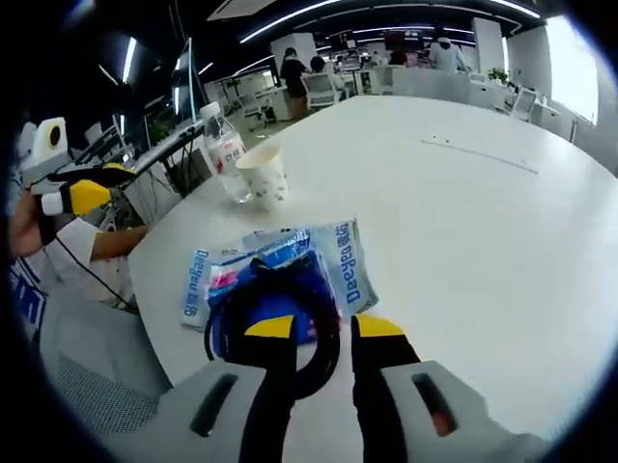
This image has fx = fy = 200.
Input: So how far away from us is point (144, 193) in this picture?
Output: ~46.6 inches
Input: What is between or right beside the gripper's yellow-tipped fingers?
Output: A dark ring-shaped loop
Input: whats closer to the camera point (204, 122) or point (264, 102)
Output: point (204, 122)
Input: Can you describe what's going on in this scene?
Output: A gripper with yellow-tipped fingers reaches over a white table in an office, where a dark loop lies on some blue and pale packets. A clear plastic bottle and a paper cup stand nearby, and part of another yellow-tipped gripper shows at the left. Desks, chairs and a few people are visible in the background.
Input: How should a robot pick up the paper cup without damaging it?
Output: Grip it gently around the sides and keep it upright, since a paper cup crushes easily.
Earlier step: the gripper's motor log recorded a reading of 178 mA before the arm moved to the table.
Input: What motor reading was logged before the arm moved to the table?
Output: The logged motor reading was 178 mA.
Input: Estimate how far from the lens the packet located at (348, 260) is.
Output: ~7.0 inches
